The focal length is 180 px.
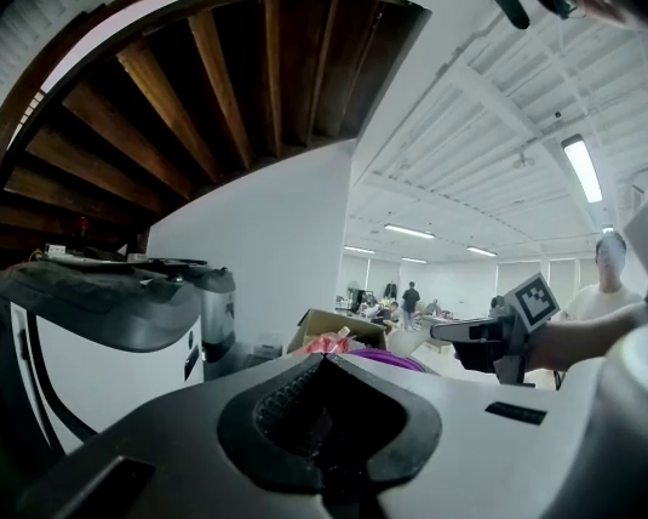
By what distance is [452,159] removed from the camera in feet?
5.529

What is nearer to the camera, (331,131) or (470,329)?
(470,329)

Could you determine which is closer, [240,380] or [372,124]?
[240,380]

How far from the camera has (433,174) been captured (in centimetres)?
204.9

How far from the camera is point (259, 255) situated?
4.696ft

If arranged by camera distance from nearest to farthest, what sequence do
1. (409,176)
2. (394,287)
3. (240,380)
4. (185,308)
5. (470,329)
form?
(240,380) < (470,329) < (185,308) < (409,176) < (394,287)

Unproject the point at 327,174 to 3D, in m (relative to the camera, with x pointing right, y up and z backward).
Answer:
(0.033, 0.775, -1.574)

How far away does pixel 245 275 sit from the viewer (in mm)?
1400

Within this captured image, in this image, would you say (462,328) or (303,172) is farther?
(303,172)

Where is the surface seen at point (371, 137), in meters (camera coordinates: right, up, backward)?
(0.408, 1.054, -1.395)

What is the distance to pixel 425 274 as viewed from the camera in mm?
5258

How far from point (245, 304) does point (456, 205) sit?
3289 mm

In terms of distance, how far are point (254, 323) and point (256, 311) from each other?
0.104 m

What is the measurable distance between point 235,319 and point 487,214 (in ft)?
13.418

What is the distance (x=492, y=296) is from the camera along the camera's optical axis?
374.4cm

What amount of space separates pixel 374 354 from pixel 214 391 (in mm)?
390

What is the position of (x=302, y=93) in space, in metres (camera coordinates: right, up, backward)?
(-0.134, 1.041, -0.921)

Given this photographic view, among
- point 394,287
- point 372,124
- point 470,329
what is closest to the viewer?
point 470,329

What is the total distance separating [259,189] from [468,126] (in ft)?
6.373

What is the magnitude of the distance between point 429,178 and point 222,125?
2.426 meters

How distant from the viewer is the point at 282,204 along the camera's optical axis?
147.9cm

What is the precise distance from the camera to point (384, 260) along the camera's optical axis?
4848 mm

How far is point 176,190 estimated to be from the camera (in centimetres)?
110.9
